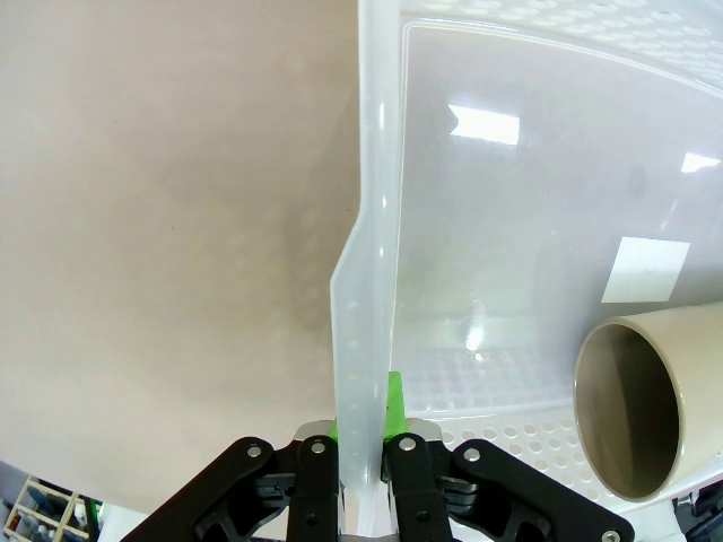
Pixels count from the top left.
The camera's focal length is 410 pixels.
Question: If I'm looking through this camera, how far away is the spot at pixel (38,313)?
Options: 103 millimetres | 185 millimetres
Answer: 185 millimetres

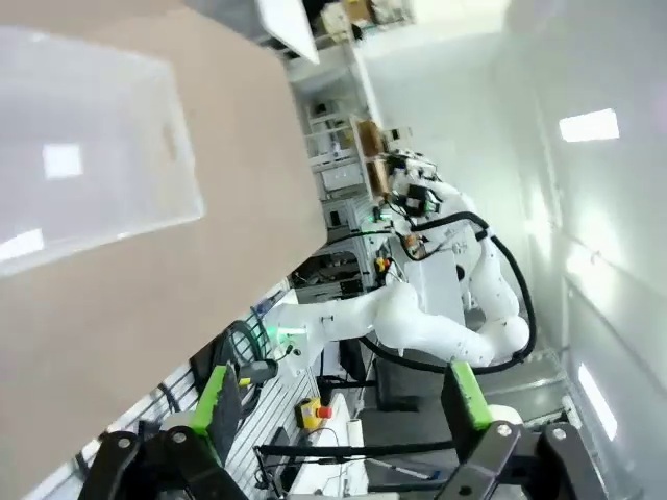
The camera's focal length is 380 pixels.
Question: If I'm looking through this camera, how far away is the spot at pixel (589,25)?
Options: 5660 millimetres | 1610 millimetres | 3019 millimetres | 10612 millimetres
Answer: 1610 millimetres

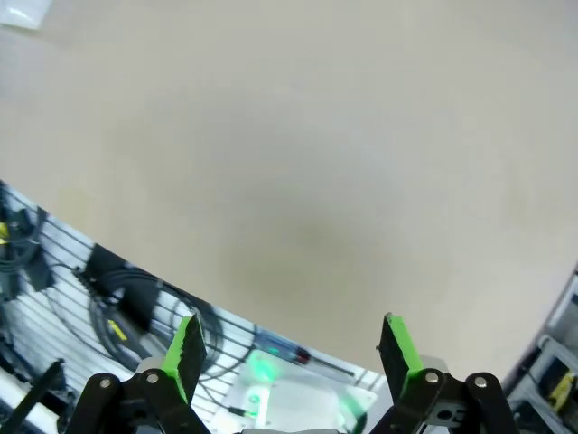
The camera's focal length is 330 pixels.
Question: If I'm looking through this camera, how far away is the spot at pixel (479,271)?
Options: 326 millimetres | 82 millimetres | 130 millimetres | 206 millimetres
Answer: 326 millimetres

